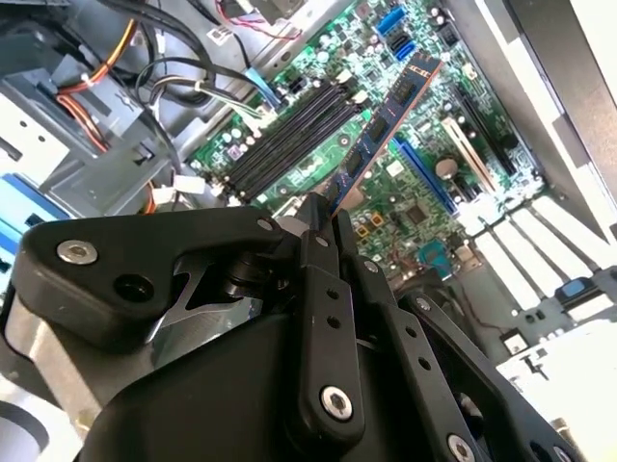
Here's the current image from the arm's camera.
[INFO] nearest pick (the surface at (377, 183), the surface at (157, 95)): The surface at (157, 95).
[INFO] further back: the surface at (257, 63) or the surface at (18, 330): The surface at (257, 63).
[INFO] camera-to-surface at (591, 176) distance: 7.7 in.
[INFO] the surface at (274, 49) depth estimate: 12.4 in.
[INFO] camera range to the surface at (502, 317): 11.8 in.
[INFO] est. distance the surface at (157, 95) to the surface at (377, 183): 8.0 in.
